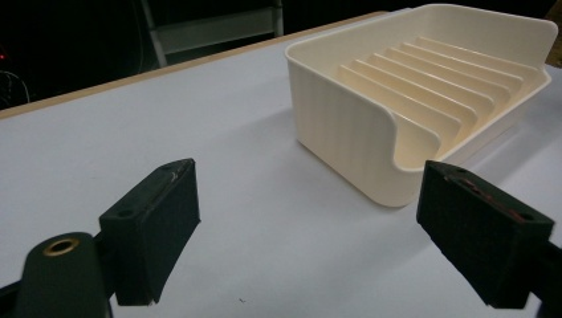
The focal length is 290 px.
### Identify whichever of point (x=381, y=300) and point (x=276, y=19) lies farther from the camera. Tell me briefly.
Point (x=276, y=19) is further away.

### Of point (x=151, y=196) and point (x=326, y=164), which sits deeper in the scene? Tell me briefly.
Point (x=326, y=164) is the more distant one.

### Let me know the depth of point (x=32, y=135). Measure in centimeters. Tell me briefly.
Its depth is about 31.1 cm.

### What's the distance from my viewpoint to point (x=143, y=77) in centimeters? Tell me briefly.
About 41.5 cm from the camera.

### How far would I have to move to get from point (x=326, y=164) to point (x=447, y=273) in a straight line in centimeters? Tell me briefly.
Roughly 12.3 cm.

